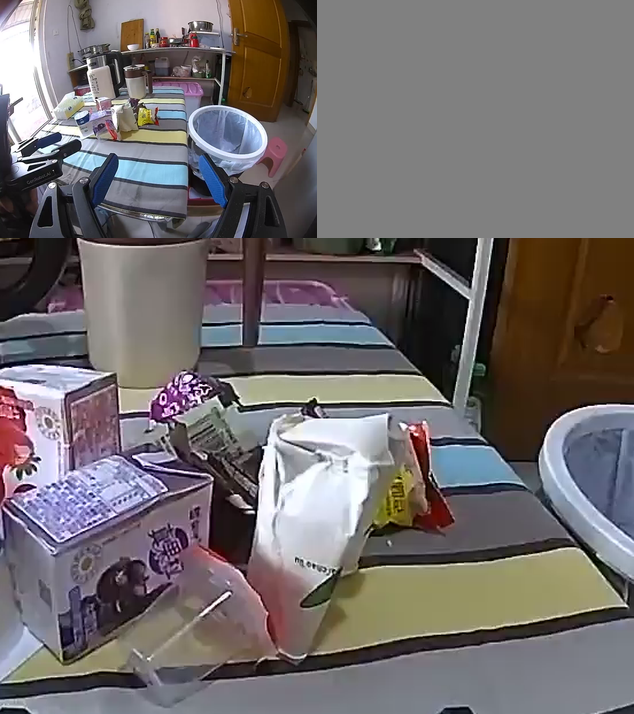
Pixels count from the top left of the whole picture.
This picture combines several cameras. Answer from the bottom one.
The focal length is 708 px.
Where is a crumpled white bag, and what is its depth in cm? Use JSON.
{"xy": [318, 523], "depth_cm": 22.2}
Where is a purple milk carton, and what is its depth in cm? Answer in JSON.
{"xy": [106, 552], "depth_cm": 23.5}
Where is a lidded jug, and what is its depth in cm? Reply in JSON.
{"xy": [140, 270], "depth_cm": 39.7}
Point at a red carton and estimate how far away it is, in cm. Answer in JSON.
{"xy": [43, 426], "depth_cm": 26.6}
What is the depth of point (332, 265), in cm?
136.9
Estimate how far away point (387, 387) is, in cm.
46.0
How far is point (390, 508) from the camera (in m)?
0.308
